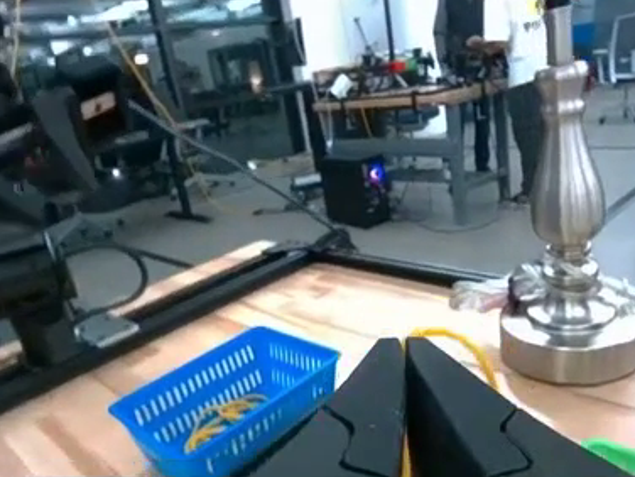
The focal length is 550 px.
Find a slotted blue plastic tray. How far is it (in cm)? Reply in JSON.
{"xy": [265, 362], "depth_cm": 51.0}
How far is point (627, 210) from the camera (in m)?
3.268
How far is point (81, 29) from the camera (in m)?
4.477
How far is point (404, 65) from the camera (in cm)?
381.5
